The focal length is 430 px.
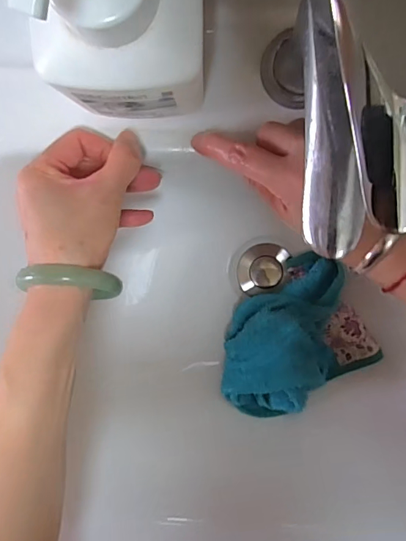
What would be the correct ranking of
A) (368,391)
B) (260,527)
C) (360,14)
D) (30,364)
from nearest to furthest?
(360,14) → (30,364) → (260,527) → (368,391)

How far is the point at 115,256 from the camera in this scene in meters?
0.413

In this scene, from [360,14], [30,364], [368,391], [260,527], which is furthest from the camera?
[368,391]

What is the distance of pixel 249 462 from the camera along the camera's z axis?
1.294 feet

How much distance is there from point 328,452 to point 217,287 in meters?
0.187

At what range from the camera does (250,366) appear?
383mm

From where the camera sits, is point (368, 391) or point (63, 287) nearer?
point (63, 287)

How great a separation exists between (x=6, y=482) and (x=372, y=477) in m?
0.308

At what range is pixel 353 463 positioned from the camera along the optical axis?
39.0cm

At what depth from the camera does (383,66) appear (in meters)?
0.145

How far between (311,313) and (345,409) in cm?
10.0

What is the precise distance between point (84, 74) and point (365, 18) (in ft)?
0.415

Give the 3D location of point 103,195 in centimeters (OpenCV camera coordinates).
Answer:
(-6.4, -4.8, 27.2)

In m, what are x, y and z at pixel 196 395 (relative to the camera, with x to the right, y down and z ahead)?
(-0.006, 0.122, 0.416)

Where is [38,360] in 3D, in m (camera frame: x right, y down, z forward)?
(-0.096, 0.053, 0.250)

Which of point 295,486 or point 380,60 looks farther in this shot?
point 295,486

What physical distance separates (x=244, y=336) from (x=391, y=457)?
0.171 metres

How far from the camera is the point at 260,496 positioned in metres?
0.381

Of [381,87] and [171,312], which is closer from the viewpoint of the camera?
[381,87]

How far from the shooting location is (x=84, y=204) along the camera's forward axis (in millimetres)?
267

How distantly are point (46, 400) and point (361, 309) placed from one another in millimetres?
303

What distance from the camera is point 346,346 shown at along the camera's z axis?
42.0 cm

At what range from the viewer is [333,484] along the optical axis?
1.258ft
